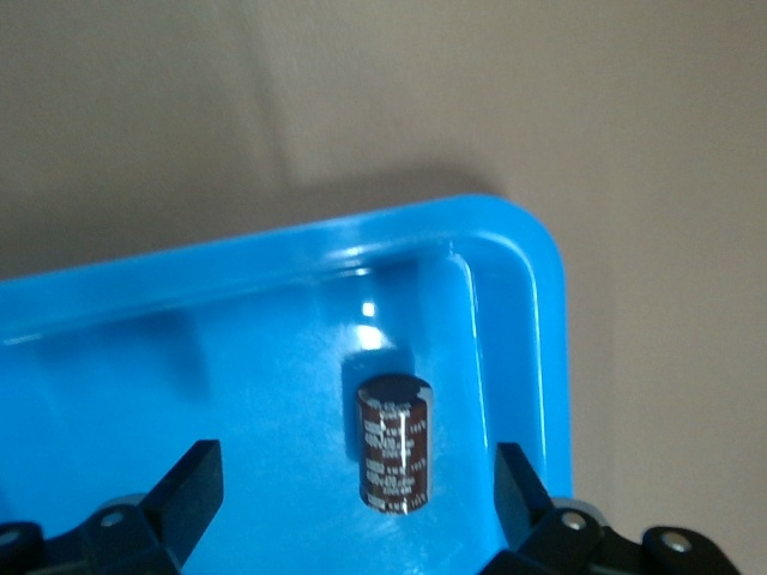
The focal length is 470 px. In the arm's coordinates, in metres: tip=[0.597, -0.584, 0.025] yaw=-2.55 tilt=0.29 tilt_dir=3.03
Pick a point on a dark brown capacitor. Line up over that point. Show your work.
Dark brown capacitor: at (396, 447)
Spot straight below the gripper: (345, 422)
Gap right in the image: about 0.014 m
Gap up in the image: about 0.005 m, after correcting for the viewing angle (in raw pixels, the point is below the landing spot)
Image right, in the arm's axes = (cos(yaw), sin(yaw)) = (cos(-2.55), sin(-2.55)) = (-0.830, -0.558)
Image up, in the arm's axes = (-sin(yaw), cos(yaw)) = (0.558, -0.830)
Move = gap right * image right + gap up * image up = 0.014 * (-0.830, -0.558) + 0.005 * (0.558, -0.830) = (-0.009, -0.012) m
Goal = tip + move = (0.597, -0.584) + (-0.009, -0.012) = (0.588, -0.596) m
Length of the move = sqrt((-0.009)^2 + (-0.012)^2) = 0.015 m
Lined up to begin with (within 0.02 m)? 0.015 < 0.02, so yes
